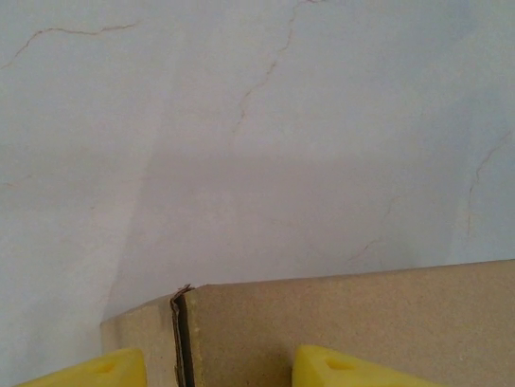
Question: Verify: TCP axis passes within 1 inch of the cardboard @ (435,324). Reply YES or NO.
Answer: NO

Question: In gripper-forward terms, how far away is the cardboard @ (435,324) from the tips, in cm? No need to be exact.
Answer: about 2 centimetres

